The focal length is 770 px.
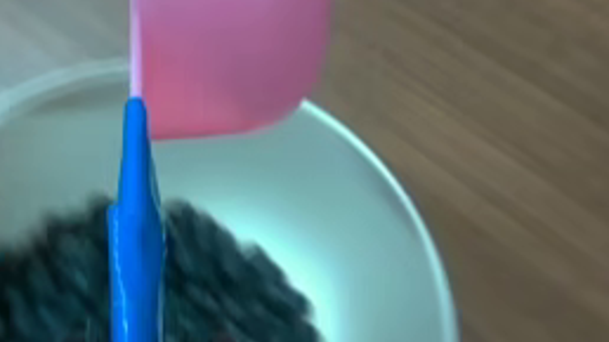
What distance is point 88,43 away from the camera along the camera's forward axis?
1.263 ft

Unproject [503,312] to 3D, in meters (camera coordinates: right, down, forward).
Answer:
(0.076, 0.055, 0.333)

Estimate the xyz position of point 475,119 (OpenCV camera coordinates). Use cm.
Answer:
(7.7, -2.5, 38.0)

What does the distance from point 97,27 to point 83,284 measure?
7.15 inches

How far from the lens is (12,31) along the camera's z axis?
385 millimetres

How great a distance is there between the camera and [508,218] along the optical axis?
1.165 feet

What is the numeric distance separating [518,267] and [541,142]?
2.57 inches

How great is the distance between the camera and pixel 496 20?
413mm

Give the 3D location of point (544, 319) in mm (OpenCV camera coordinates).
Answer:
(91, 57, 333)

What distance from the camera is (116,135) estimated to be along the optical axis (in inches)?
10.44

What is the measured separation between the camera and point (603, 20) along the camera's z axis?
16.43 inches

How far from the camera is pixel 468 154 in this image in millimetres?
370

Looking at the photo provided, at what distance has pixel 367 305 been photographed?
0.864 ft

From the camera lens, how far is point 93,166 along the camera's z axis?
0.882ft
